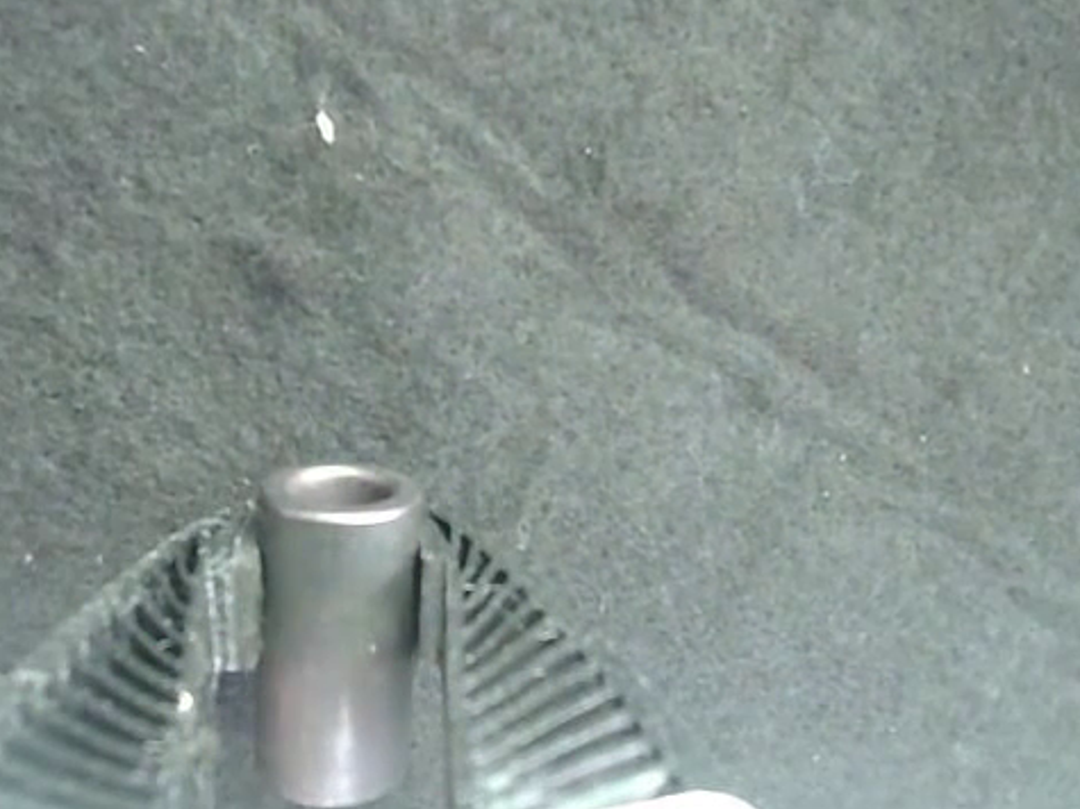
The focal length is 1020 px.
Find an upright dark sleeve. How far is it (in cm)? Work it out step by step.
Position in the image: (335, 653)
Edge pixels: (341, 466), (341, 805)
Apparent size = 805 - 466 = 339 px
Physical size ≈ 3.9 cm
Distance from the camera = focal length * physical size / apparent size = 1020 * 3.9 / 339 = 11.7 cm
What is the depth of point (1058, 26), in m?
0.152
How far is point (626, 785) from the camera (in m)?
0.085
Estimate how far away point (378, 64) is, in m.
0.137
